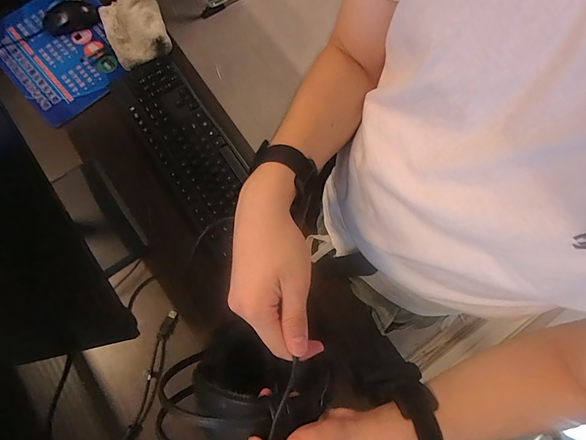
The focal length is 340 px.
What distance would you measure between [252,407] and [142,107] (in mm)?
593

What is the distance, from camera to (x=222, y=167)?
65.6cm

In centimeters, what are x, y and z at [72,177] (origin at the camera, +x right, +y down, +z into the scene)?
(-41.5, -8.0, 64.7)

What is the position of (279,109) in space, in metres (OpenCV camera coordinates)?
(-0.064, -0.538, 1.667)

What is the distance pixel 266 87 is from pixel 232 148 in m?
1.093

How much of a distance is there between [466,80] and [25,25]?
899mm

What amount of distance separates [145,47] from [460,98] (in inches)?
27.00

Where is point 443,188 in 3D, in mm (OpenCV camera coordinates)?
(111, -23, 256)

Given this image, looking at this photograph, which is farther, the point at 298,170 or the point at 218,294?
the point at 218,294

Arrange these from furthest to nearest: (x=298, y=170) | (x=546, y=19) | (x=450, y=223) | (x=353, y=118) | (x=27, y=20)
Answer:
(x=27, y=20)
(x=353, y=118)
(x=298, y=170)
(x=450, y=223)
(x=546, y=19)

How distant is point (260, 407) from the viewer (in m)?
0.310

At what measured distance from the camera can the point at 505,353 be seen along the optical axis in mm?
331

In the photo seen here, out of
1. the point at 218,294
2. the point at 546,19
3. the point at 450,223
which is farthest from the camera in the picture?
the point at 218,294

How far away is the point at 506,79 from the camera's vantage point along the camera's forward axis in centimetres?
18.9

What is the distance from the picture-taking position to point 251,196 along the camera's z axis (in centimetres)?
29.6

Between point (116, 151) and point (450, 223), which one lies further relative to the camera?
point (116, 151)

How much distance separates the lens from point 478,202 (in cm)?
22.9

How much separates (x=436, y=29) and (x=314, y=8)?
5.723ft

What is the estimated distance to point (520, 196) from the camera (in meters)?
0.201

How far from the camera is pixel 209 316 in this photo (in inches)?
22.66

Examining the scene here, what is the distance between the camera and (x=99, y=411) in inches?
22.34

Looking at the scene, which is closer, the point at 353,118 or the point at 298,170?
the point at 298,170

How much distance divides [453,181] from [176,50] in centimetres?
69.7
